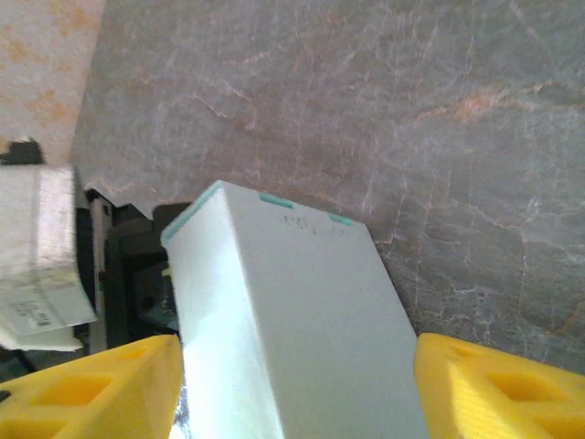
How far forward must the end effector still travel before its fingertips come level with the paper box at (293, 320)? Ignoring sideways offset, the paper box at (293, 320) is ahead of the fingertips along the gripper's axis by 0.8 inches.
